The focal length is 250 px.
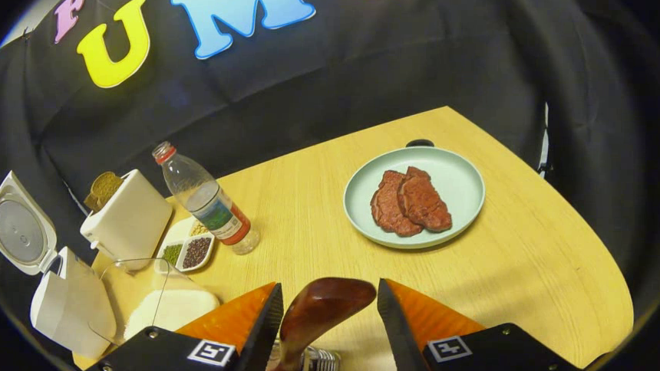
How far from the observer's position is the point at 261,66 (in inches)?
22.06

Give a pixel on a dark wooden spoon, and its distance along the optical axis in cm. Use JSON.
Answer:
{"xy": [319, 310], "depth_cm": 9.6}

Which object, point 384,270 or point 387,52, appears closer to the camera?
point 384,270

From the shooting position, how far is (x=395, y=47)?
0.545 meters

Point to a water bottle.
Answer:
(207, 202)

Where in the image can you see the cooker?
[66,305]

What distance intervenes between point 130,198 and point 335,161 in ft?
1.581

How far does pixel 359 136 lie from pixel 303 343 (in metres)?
0.494

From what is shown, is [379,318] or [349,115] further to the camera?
[349,115]

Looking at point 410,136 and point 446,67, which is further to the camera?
point 446,67

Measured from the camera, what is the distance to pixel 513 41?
0.474 meters

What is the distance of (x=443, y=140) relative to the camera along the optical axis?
1.396 ft

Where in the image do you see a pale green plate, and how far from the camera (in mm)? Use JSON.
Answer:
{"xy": [460, 183], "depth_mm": 316}

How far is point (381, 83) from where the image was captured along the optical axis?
60.3 cm

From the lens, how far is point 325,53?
1.813 feet

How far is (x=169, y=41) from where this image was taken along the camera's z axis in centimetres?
47.5

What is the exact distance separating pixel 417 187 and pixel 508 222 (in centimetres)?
13.8

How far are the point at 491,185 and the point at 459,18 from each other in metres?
0.582

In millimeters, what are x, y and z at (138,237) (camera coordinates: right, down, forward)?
(-427, 135, 420)

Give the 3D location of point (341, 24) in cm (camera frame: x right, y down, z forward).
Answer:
(3.1, -46.9, 50.8)

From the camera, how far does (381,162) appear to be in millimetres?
396
